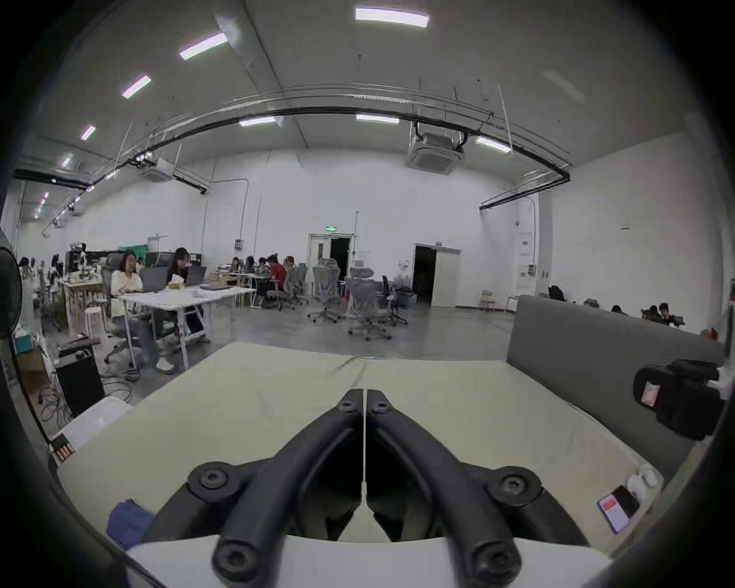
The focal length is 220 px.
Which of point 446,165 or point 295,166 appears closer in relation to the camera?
point 446,165

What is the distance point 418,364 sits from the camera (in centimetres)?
133.0

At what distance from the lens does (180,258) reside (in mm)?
1948

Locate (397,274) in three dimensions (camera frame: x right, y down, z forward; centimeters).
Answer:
(95.5, -66.7, 703.2)

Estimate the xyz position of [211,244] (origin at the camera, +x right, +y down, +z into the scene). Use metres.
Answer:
(-5.758, -1.889, 6.590)

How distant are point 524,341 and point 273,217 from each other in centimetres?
745.7

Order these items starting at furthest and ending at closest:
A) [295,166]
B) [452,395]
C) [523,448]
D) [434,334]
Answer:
[295,166] → [434,334] → [452,395] → [523,448]

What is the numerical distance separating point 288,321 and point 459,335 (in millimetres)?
3239

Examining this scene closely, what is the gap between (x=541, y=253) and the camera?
565.0 cm

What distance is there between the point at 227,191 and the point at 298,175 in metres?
2.80

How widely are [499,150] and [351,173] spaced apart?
4.73 meters

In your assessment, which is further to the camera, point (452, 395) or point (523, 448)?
point (452, 395)

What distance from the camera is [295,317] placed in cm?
417.2

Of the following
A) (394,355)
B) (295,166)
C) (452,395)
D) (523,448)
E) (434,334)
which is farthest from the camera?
(295,166)

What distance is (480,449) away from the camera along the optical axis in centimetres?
57.1

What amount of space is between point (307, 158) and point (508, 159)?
658.7 centimetres

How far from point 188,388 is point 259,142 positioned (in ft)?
26.07

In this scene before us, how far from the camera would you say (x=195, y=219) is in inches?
250.75

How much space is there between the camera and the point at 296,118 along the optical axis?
178.99 inches

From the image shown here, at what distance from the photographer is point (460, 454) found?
56.0cm

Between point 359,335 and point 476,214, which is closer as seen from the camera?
point 359,335

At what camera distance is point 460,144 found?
3.02 m

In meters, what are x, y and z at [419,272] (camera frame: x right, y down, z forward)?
(1.730, -0.747, 7.112)
